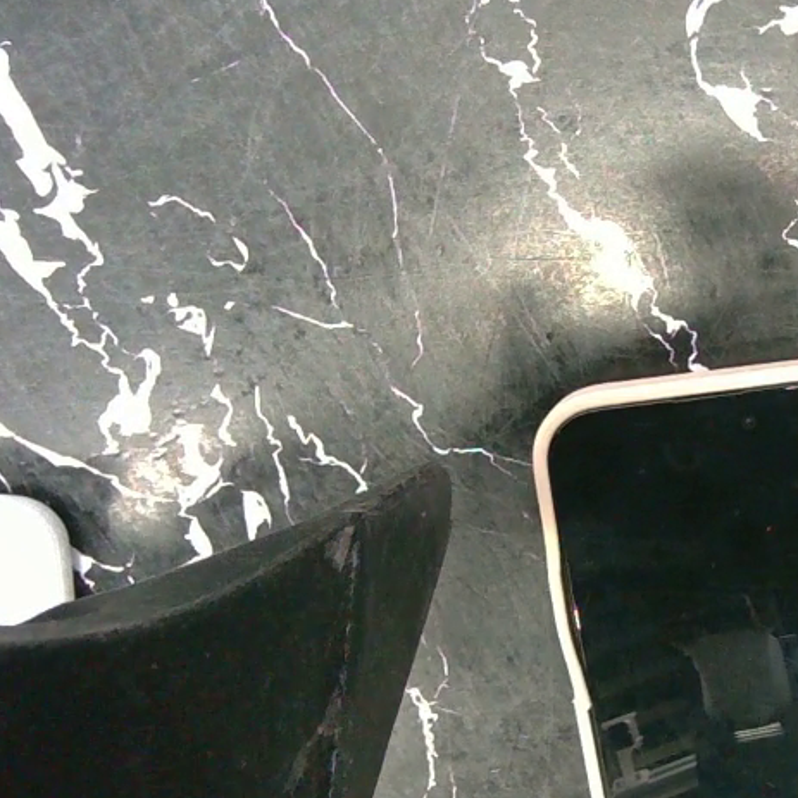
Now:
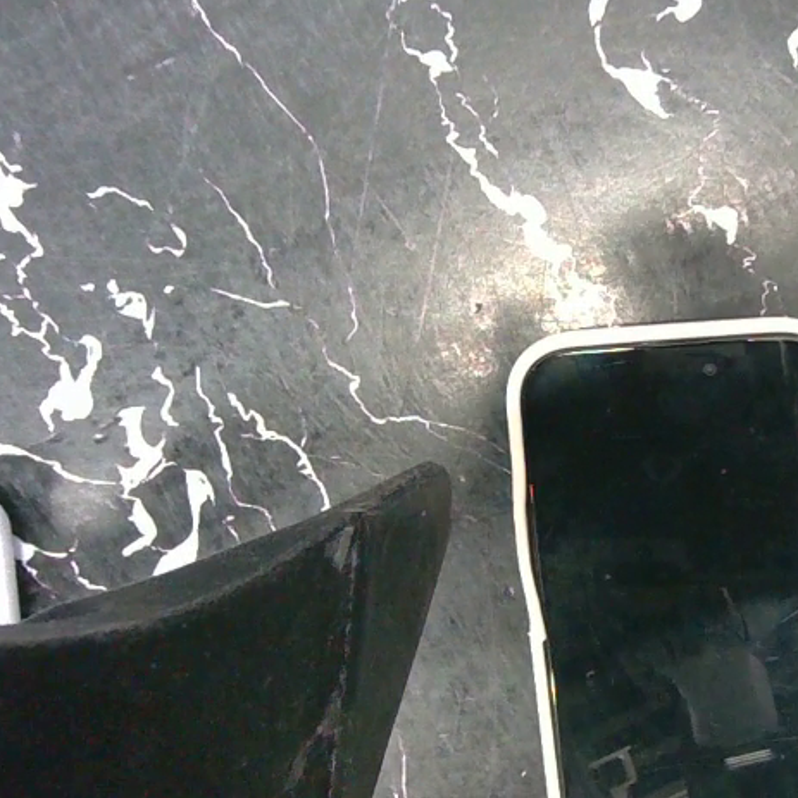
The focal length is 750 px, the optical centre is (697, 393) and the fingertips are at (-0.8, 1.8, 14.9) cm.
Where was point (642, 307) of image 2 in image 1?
[724, 346]
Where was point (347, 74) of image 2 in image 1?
[421, 83]
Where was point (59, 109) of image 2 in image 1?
[122, 112]
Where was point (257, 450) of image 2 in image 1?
[315, 475]
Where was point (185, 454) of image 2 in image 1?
[242, 474]
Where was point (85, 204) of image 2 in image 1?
[146, 212]
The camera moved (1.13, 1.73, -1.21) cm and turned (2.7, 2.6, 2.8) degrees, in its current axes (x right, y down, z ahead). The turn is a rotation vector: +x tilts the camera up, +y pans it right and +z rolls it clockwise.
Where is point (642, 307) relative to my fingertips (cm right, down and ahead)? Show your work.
In image 1: (724, 346)
Lens distortion: small
Corrected for the turn = (724, 346) rotated by (-2.7, -2.6, -2.8) degrees = (688, 381)
Disparity in y = 381 − 307 = 74 px
Pixels from centre = 381 − 393 = -12 px
Depth = (focal length × move down − pixels from centre × move ahead) ÷ disparity = (750 × 1.73 − (-12) × (-1.21)) ÷ 74 = (1297.5 − 14.52) ÷ 74 = 1282.98 ÷ 74 = 17.3 cm
Right of the camera = (x − centre x) × depth ÷ focal length = (642 − 697) × 17.3 ÷ 750 = -1.3 cm
Down from the camera = (y − centre y) × depth ÷ focal length = (307 − 393) × 17.3 ÷ 750 = -2.0 cm
From the fingertips = (right, down, depth) − fingertips = (-1.3, -2.0, 17.3) − (-0.8, 1.8, 14.9) = (-0.5, -3.8, 2.4) cm
Between the fingers? no
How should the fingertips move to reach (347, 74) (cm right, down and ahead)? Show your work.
In image 1: (421, 83)
Lens distortion: small
Corrected for the turn = (421, 83) rotated by (-2.7, -2.6, -2.8) degrees = (373, 133)
Disparity in y = 133 − 74 = 59 px
Pixels from centre = 133 − 393 = -260 px
Depth = (focal length × move down − pixels from centre × move ahead) ÷ disparity = (750 × 1.73 − (-260) × (-1.21)) ÷ 59 = (1297.5 − 314.6) ÷ 59 = 982.9 ÷ 59 = 16.7 cm
Right of the camera = (x − centre x) × depth ÷ focal length = (347 − 697) × 16.7 ÷ 750 = -7.8 cm
Down from the camera = (y − centre y) × depth ÷ focal length = (74 − 393) × 16.7 ÷ 750 = -7.1 cm
From the fingertips = (right, down, depth) − fingertips = (-7.8, -7.1, 16.7) − (-0.8, 1.8, 14.9) = (-7.0, -8.9, 1.8) cm
Between the fingers? no
